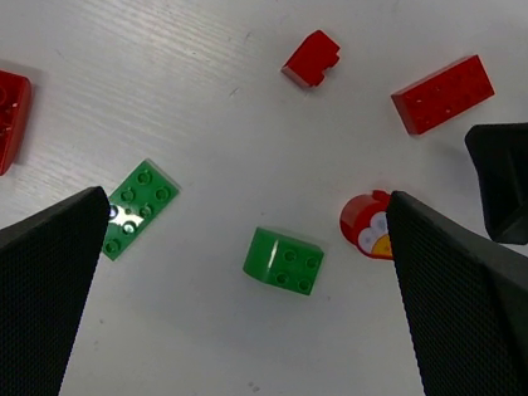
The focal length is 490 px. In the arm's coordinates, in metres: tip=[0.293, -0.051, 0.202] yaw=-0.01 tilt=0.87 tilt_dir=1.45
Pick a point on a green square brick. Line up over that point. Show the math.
Green square brick: pixel (286, 260)
Going straight down, the gripper lands at: (220, 159)
Gap right in the image ≈ 0.044 m
Gap up in the image ≈ -0.067 m
Image right, in the arm's axes = (cos(yaw), sin(yaw)) = (cos(-0.01), sin(-0.01)) = (1.000, -0.010)
Image up, in the arm's axes = (-sin(yaw), cos(yaw)) = (0.010, 1.000)
Move = gap right × image right + gap up × image up = 0.044 × (1.000, -0.010) + (-0.067) × (0.010, 1.000) = (0.043, -0.067) m
Target = tip + move = (0.293, -0.051) + (0.043, -0.067) = (0.336, -0.118) m
Distance to move = √(0.043² + (-0.067)²) = 0.080 m
Lined up to begin with (within 0.02 m)? 0.080 ≥ 0.02, so no
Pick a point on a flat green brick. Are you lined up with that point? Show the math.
Flat green brick: pixel (138, 206)
Going straight down, the gripper lands at: (220, 159)
Gap right in the image ≈ -0.055 m
Gap up in the image ≈ -0.032 m
Image right, in the arm's axes = (cos(yaw), sin(yaw)) = (cos(-0.01), sin(-0.01)) = (1.000, -0.010)
Image up, in the arm's axes = (-sin(yaw), cos(yaw)) = (0.010, 1.000)
Move = gap right × image right + gap up × image up = -0.055 × (1.000, -0.010) + (-0.032) × (0.010, 1.000) = (-0.055, -0.031) m
Target = tip + move = (0.293, -0.051) + (-0.055, -0.031) = (0.238, -0.082) m
Distance to move = √((-0.055)² + (-0.031)²) = 0.063 m
Lined up (within 0.02 m)? 0.063 ≥ 0.02, so no
